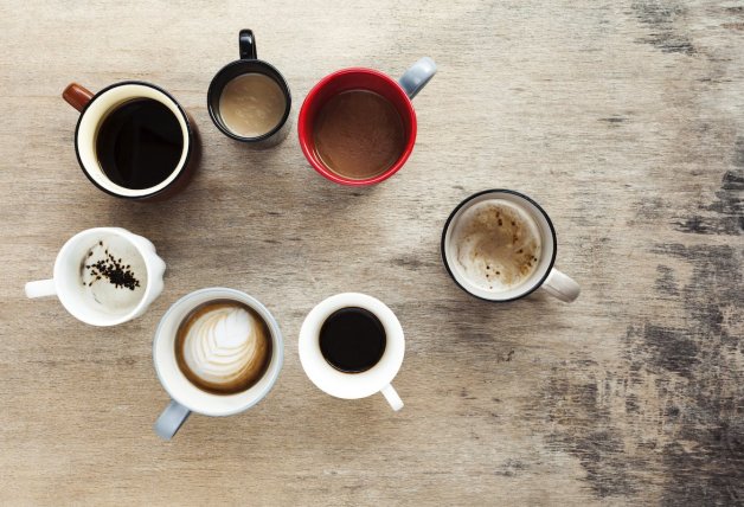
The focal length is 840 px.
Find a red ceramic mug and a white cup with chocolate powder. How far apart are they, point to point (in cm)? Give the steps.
Red ceramic mug: at (377, 87), depth ≈ 63.9 cm
White cup with chocolate powder: at (104, 276), depth ≈ 65.8 cm
Gap across the image ≈ 25.8 cm
Depth gap = 65.8 - 63.9 = 1.9 cm
Distance = √(gap across the image² + depth gap²) = √(25.8² + 1.9²) = 25.9 cm
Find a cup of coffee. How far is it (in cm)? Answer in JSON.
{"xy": [215, 355], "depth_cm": 65.2}
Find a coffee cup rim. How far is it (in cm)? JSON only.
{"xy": [222, 397], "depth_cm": 63.9}
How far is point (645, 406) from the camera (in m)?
0.690
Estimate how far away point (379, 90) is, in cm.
64.2
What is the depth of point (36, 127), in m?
0.683
